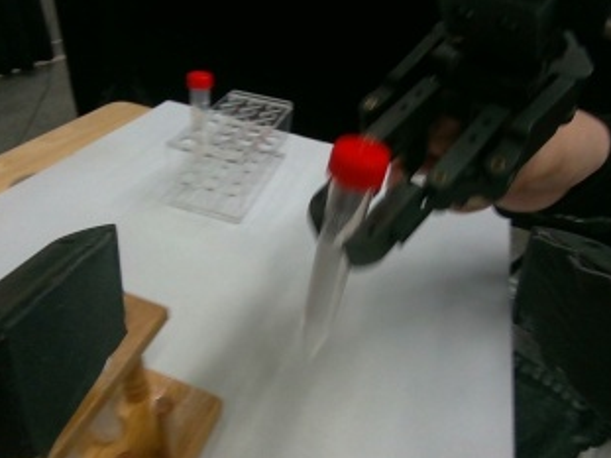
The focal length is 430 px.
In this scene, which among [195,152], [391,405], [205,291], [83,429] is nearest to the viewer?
[83,429]

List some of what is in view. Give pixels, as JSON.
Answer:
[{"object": "clear plastic rack", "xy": [230, 156]}]

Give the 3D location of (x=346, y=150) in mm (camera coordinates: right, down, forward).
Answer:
(14, -28, 153)

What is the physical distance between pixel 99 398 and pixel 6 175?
414mm

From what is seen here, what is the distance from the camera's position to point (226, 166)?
42.4cm

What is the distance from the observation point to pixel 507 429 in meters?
0.294

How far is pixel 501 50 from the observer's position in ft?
0.636

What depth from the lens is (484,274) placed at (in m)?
0.419

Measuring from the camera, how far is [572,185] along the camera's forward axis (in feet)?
0.921

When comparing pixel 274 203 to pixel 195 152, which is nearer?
pixel 195 152

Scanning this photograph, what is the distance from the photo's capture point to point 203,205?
0.441 m

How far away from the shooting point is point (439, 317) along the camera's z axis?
366 mm

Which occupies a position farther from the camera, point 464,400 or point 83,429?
point 464,400

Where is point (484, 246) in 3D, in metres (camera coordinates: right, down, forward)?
(0.185, 0.019, 0.455)

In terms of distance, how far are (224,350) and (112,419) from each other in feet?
0.318

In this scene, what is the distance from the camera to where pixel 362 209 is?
6.44 inches

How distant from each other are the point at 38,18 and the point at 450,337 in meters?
2.677

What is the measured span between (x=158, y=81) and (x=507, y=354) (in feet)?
4.148
